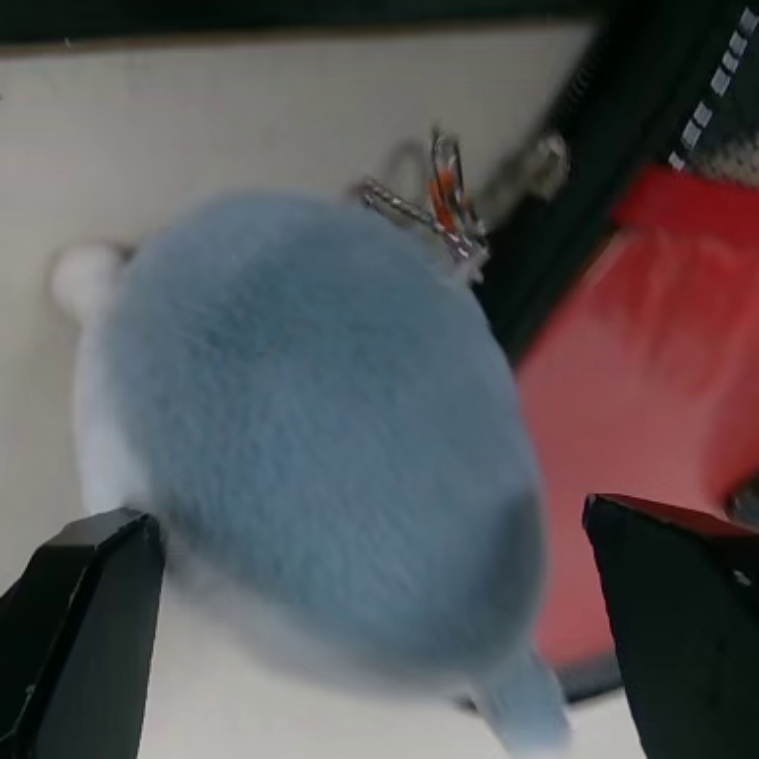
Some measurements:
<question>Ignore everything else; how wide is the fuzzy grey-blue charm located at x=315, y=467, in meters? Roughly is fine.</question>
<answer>0.06</answer>
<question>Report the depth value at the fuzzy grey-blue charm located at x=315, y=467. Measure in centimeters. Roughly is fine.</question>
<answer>9</answer>
